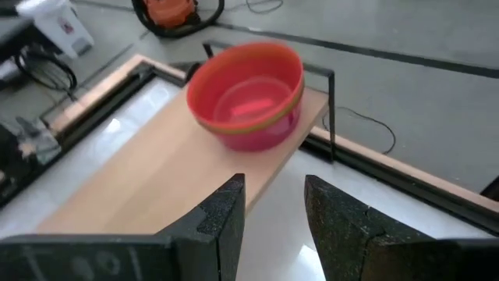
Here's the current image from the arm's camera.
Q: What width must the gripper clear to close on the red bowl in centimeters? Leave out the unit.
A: 11.6
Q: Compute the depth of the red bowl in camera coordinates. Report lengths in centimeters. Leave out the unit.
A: 30.5
